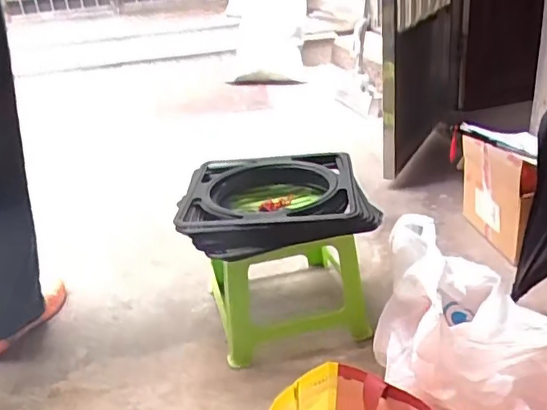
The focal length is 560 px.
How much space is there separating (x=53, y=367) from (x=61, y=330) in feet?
0.40

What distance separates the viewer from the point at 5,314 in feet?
3.96

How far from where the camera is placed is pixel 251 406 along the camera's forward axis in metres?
1.02

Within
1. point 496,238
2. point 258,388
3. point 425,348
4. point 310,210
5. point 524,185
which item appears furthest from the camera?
point 496,238

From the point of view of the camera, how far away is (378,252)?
137.8 cm

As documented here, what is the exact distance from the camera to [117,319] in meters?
1.29

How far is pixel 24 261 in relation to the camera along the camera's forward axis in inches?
45.80

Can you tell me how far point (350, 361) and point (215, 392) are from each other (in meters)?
0.28

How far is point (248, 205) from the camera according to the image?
4.001ft

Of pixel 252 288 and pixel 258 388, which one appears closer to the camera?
pixel 258 388

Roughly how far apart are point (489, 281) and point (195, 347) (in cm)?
60.8

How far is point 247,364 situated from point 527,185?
688mm

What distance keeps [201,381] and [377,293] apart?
1.479ft

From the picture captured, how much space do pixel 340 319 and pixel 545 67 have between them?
78.4 centimetres

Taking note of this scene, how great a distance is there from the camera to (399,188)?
1.68 m

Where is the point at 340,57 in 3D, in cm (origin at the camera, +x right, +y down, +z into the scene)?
(31.9, -70.3, 268.4)

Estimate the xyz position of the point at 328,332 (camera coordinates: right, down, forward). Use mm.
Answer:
(110, 256, 1132)

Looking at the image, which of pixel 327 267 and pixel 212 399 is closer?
pixel 212 399

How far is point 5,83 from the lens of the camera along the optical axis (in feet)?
3.39

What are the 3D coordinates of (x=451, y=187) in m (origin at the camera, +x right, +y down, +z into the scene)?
(0.510, -0.050, 1.612)

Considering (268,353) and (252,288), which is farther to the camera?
(252,288)

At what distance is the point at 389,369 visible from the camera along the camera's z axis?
3.084 feet

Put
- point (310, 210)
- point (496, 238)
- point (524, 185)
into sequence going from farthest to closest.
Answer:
point (496, 238) > point (524, 185) > point (310, 210)
